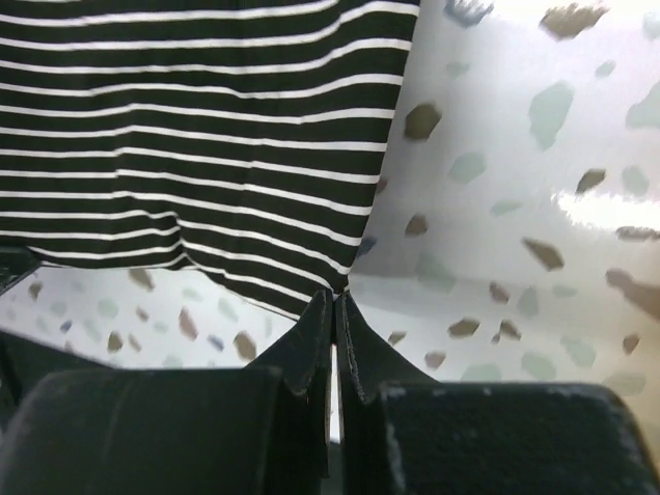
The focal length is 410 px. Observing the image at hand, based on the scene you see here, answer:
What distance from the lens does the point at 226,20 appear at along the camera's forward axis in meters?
0.160

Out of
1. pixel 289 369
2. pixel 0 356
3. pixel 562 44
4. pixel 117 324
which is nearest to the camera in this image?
pixel 289 369

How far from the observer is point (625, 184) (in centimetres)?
13.8

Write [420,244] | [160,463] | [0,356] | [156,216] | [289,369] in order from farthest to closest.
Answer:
[0,356]
[156,216]
[420,244]
[289,369]
[160,463]

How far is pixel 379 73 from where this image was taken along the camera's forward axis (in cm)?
13.5

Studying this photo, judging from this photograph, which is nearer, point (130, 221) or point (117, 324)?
point (130, 221)

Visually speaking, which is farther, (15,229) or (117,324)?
(117,324)

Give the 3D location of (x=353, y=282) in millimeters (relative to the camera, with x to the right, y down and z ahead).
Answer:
(11, 17, 194)

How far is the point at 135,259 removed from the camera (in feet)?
0.693

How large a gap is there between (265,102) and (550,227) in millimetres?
124

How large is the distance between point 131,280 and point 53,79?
4.58 inches

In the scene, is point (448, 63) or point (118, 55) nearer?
point (448, 63)

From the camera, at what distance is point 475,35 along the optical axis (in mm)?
140

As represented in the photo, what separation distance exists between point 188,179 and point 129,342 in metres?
0.147

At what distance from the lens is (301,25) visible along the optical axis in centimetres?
15.1

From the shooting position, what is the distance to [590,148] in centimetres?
13.9

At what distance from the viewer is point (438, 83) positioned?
15.0 centimetres

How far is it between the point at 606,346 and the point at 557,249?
4.6 centimetres

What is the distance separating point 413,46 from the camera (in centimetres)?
14.9

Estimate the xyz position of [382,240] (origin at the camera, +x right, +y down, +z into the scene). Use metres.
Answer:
(0.023, -0.003, 0.181)

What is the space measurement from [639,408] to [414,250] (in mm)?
113

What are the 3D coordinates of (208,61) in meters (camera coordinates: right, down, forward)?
(-0.051, -0.077, 0.170)

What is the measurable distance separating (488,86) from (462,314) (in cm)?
9.4
